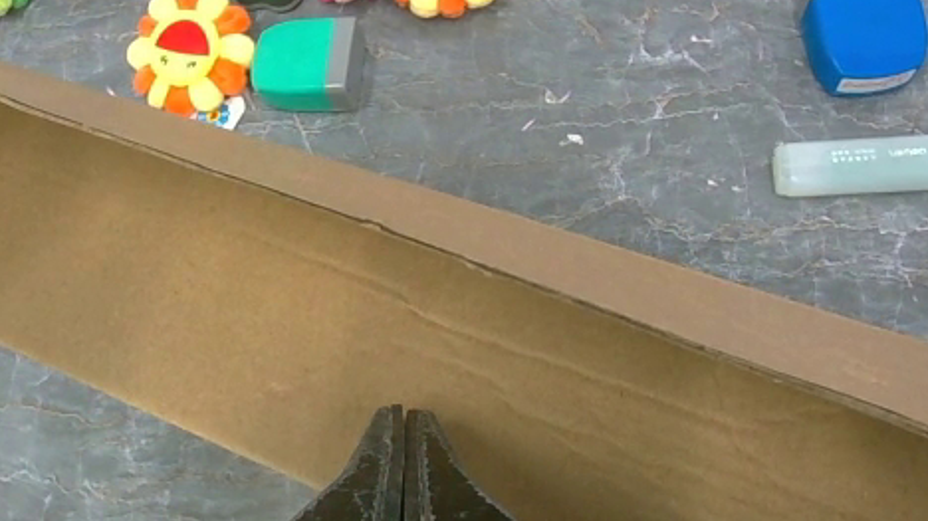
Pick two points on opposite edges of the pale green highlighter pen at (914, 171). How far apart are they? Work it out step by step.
True size ≈ 2.2 cm
Edge pixels: (913, 138), (916, 191)
Size in pixels = √((916 − 913)² + (191 − 138)²) = 53 px
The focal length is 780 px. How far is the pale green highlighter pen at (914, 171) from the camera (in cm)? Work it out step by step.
Distance from the camera = focal length × true size / size in pixels = 780 × 2.2 / 53 = 32.4 cm
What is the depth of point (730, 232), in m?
0.33
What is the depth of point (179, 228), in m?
0.17
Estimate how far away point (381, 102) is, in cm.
38.6
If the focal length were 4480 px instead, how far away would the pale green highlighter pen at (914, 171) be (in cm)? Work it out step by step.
Distance from the camera = focal length × true size / size in pixels = 4480 × 2.2 / 53 = 186.0 cm
